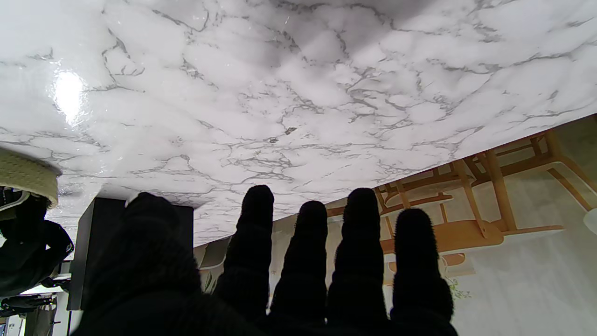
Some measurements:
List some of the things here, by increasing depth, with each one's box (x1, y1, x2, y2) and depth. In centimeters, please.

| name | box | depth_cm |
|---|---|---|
| black box | [67, 197, 194, 310] | 35.2 |
| green plant | [445, 278, 472, 301] | 48.7 |
| wooden chair | [381, 151, 563, 254] | 51.8 |
| wooden chair | [464, 130, 597, 230] | 53.7 |
| wooden chair | [327, 163, 460, 217] | 61.1 |

